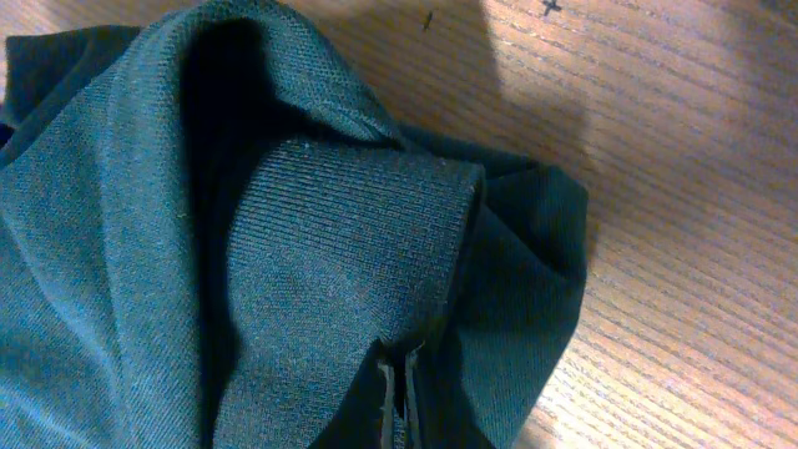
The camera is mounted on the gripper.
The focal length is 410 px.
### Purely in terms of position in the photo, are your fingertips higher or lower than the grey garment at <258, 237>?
Lower.

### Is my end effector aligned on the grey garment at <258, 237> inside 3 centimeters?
No.

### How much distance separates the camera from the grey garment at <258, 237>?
10.0 centimeters.

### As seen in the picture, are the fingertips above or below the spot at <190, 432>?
Above.

